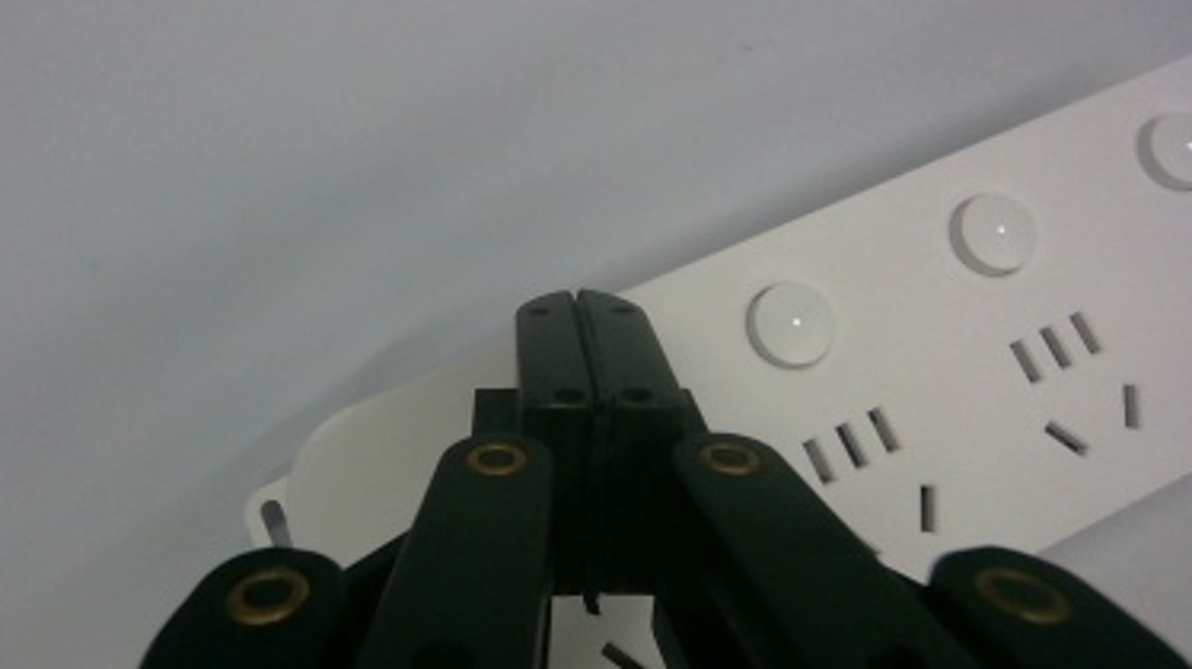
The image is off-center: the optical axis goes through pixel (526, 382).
Hey, could you tell me where the power strip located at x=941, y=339 sits relative to the gripper camera? Give me x, y, z in centimeters, with the axes defined as x right, y down, z forward.
7.3, -0.8, 12.1
I need the 3D location of the round button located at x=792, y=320 in the camera's coordinate frame (x right, y down, z forward). What is it in centimeters?
4.6, -1.1, 11.9
